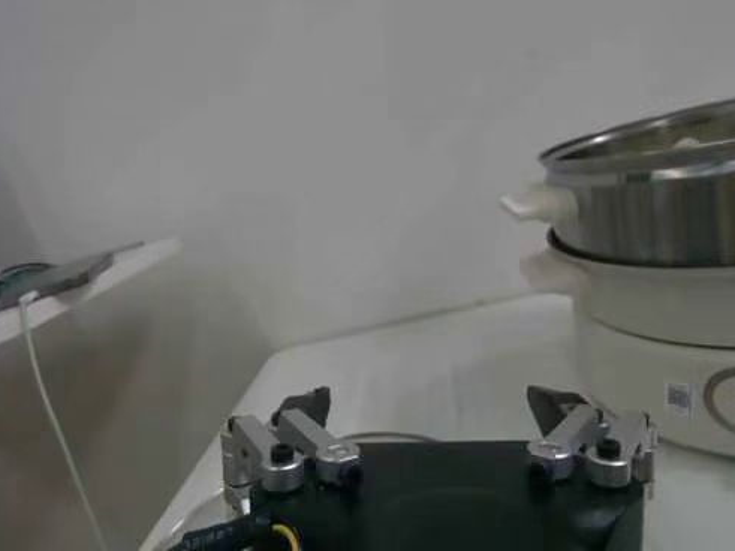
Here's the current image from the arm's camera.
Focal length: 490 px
The distance between the lens and the spot at pixel (110, 59) is 0.701m.
The distance from the camera to the spot at pixel (560, 378) is 0.477m.
The estimated depth of the spot at pixel (157, 412) from the camera is 0.852m.
Of the two, the spot at pixel (32, 246) and the spot at pixel (713, 364), the one nearest the camera is the spot at pixel (713, 364).
The segment joining the spot at pixel (713, 364) and the spot at pixel (126, 189) has a length of 0.754m.
The scene depth at the spot at pixel (126, 189) is 0.749m.
